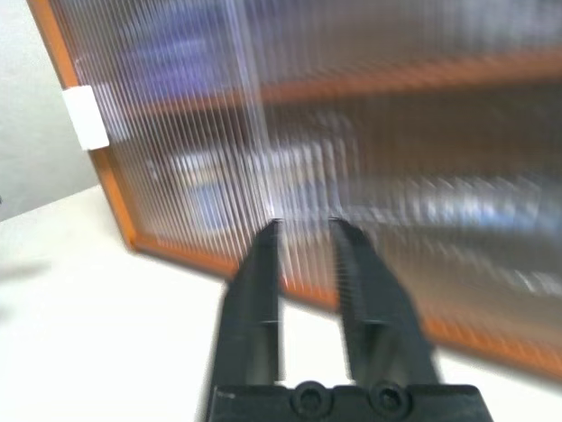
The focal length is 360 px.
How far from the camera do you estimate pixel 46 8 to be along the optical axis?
0.29 metres

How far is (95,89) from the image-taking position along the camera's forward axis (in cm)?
30.8

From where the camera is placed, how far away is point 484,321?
0.20 m

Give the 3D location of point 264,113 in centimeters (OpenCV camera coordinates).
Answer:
(-1.0, -6.2, 22.3)

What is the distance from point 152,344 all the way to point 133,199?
0.515 ft

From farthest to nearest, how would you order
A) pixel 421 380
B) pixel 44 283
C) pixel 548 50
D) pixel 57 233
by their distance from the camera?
pixel 57 233 → pixel 44 283 → pixel 548 50 → pixel 421 380

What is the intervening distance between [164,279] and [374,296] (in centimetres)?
28.0

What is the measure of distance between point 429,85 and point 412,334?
0.467 ft

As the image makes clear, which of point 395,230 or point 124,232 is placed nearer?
point 395,230

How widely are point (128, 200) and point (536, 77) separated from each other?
1.128 feet

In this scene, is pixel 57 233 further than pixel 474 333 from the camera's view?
Yes

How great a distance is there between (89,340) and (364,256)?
0.27 metres

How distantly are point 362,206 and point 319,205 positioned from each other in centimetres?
2.9

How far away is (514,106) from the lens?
0.515 feet

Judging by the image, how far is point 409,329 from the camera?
0.227ft

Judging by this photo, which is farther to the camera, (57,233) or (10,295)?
(57,233)

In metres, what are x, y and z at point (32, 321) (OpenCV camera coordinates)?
(-0.217, 0.096, 0.303)

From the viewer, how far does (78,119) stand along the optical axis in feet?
1.03

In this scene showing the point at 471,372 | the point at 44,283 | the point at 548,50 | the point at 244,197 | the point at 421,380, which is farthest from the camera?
the point at 44,283

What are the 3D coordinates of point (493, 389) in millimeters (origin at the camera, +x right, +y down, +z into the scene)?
(107, 90, 178)

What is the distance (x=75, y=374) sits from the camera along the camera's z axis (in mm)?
243

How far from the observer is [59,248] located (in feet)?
1.37

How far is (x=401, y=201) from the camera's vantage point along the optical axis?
20.0 cm
